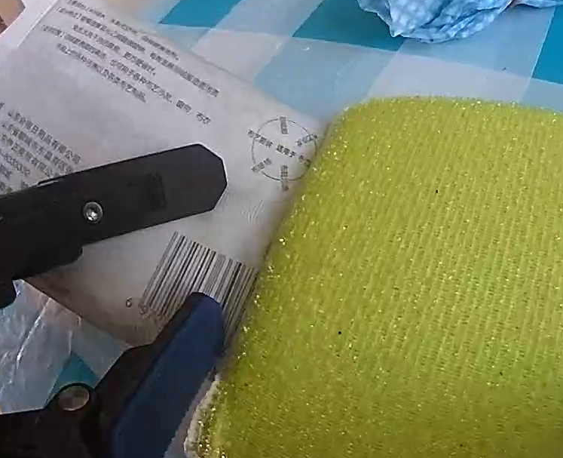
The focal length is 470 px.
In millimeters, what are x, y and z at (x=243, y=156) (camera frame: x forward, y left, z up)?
(138, 12, 21)

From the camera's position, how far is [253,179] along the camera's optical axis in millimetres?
137

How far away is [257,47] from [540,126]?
14.7 cm

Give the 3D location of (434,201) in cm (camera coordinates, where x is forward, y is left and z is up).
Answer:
(10.8, -3.7, 0.7)

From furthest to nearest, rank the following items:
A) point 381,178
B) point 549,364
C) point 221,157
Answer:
point 221,157 > point 381,178 > point 549,364

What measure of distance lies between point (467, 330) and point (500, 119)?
0.195 ft

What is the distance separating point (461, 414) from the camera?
84 mm

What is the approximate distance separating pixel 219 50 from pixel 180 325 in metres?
0.17

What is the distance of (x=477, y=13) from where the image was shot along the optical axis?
0.516 feet

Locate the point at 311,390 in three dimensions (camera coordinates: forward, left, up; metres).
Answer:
(0.097, -0.005, -0.035)

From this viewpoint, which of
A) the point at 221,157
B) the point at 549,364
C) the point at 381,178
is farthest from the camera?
the point at 221,157

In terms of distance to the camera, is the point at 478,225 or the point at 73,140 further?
the point at 73,140

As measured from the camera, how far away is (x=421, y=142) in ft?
0.39

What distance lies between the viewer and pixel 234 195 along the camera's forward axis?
0.440ft

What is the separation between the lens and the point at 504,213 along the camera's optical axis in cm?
10.0

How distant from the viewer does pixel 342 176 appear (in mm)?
121

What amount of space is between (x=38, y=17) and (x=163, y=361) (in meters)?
0.12

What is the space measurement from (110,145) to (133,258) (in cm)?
3.3

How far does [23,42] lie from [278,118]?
9.5 centimetres

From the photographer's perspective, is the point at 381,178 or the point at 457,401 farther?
the point at 381,178

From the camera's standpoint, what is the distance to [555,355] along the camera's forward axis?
3.27 inches

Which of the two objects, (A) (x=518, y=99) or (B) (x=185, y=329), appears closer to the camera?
(B) (x=185, y=329)

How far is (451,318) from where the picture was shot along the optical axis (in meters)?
0.09
